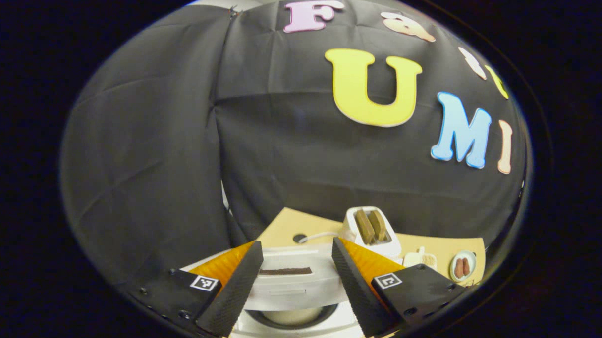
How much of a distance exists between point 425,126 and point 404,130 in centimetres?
7.9

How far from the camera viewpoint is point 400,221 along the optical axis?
50.8 centimetres

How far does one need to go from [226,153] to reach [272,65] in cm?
44.6

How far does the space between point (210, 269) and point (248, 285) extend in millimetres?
33

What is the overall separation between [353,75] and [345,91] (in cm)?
6.2

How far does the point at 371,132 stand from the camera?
421mm

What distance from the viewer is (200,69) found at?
42.8 centimetres

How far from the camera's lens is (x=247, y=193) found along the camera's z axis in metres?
0.688

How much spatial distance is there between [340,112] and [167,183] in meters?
0.665

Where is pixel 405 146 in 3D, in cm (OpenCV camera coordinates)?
(32.1, -7.8, 40.5)

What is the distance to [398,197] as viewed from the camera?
0.477 m

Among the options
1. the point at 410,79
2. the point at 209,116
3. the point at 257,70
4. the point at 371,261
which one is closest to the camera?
the point at 371,261

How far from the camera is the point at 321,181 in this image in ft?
1.772

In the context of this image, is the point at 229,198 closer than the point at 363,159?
No

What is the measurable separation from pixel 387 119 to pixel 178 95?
2.362ft

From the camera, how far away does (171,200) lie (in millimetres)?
456

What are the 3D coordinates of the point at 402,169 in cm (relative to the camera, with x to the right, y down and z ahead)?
(32.7, -0.1, 43.7)

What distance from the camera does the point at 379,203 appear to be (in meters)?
0.508

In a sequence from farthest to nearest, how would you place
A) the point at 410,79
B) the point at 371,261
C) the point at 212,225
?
1. the point at 212,225
2. the point at 410,79
3. the point at 371,261

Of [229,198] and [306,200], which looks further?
[229,198]

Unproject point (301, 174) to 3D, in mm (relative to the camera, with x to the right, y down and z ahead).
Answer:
(0, 24, 554)

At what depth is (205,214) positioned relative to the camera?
2.039 ft

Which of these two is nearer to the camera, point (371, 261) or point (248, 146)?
point (371, 261)
